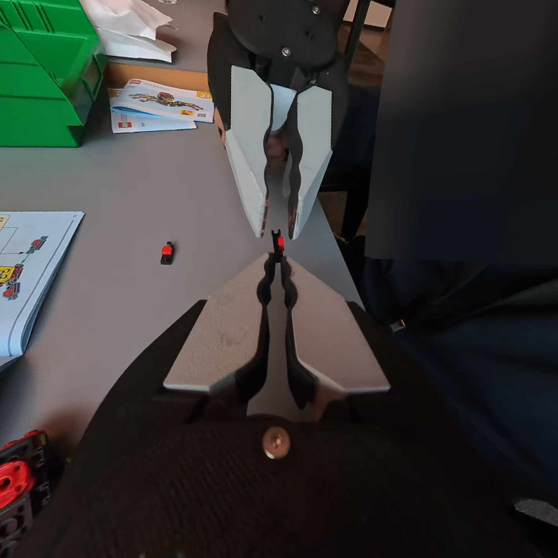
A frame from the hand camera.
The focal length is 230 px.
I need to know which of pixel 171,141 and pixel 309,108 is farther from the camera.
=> pixel 171,141
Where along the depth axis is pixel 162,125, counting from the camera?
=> 320 mm
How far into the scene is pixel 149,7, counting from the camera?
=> 369 mm
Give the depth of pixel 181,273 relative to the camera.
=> 200 mm
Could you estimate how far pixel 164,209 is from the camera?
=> 238 mm
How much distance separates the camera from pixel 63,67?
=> 337 mm
